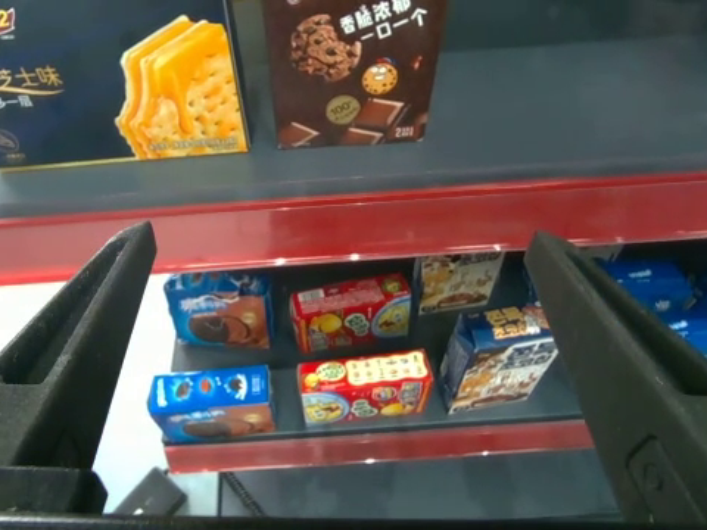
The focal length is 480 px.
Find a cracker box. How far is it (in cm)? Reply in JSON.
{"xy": [363, 387], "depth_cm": 50.7}
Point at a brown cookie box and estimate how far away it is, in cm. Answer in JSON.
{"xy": [352, 46], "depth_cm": 23.1}
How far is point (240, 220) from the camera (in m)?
0.261
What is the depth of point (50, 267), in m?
0.270
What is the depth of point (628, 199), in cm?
26.8
